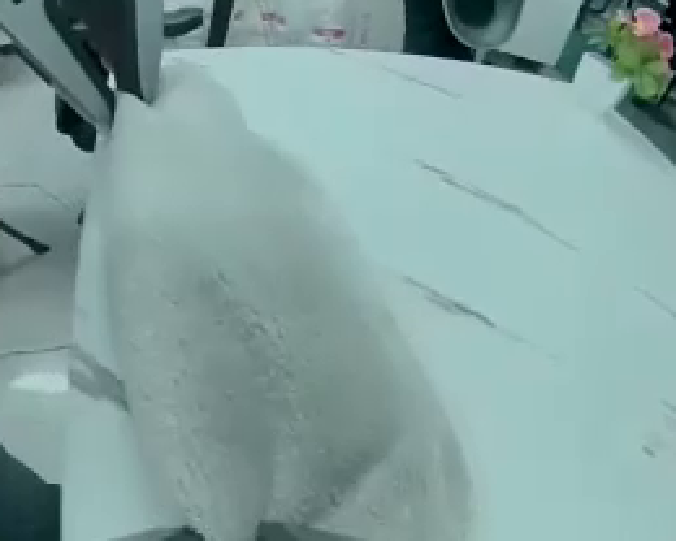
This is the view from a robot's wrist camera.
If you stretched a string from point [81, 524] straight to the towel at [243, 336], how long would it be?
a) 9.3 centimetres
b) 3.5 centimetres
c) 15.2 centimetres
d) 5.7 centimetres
a
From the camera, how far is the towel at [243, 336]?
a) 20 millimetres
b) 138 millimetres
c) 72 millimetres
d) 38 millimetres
b
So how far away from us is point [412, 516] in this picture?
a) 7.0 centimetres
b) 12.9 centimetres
b
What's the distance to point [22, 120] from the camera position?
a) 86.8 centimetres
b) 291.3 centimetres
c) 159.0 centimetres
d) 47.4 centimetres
c
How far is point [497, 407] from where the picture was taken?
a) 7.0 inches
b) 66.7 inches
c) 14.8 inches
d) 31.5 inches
a
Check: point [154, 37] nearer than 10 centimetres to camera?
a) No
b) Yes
a
